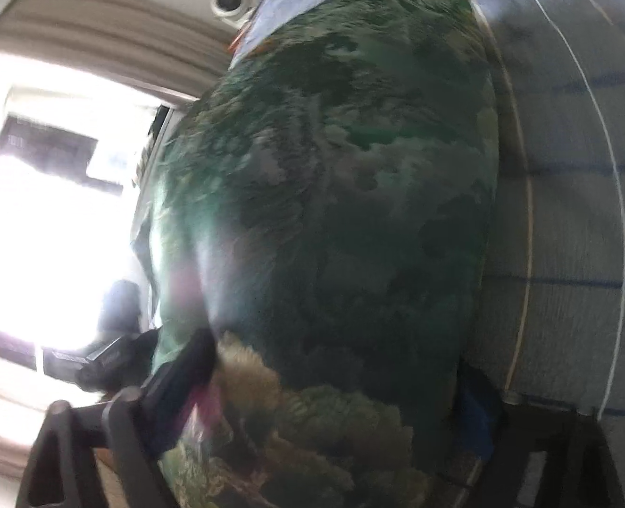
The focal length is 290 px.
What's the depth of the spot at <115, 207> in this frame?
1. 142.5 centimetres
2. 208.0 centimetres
2. 208.0 centimetres
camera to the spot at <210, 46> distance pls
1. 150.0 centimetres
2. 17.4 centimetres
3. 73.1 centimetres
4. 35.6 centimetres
1. 150.0 centimetres
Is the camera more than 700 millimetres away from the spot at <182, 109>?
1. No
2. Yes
2. Yes
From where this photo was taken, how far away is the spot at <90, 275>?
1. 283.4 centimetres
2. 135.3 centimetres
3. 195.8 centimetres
3. 195.8 centimetres
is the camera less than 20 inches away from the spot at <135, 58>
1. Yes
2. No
2. No
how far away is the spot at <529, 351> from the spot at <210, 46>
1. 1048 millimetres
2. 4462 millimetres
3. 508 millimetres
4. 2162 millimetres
4. 2162 millimetres
